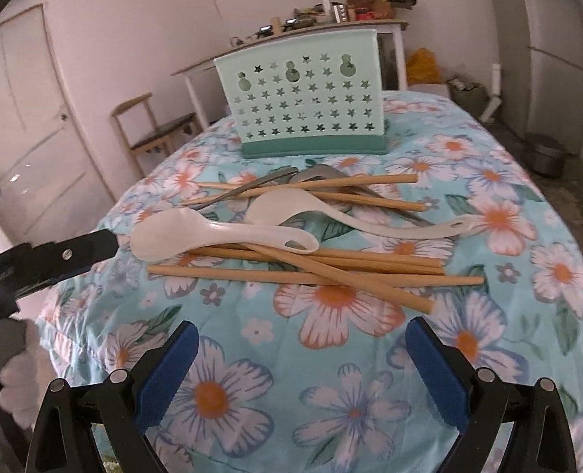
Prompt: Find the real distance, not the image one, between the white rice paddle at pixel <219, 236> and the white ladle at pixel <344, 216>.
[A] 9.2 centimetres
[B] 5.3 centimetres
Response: [A] 9.2 centimetres

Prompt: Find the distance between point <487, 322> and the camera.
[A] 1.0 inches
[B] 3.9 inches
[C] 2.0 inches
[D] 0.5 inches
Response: [B] 3.9 inches

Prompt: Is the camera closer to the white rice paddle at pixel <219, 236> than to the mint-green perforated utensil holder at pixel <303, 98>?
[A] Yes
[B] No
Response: [A] Yes

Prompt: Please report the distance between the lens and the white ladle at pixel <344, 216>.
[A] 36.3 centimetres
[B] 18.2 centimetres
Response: [B] 18.2 centimetres

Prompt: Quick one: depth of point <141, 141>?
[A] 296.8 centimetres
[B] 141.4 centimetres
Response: [B] 141.4 centimetres

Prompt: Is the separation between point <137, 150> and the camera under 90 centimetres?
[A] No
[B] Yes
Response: [A] No

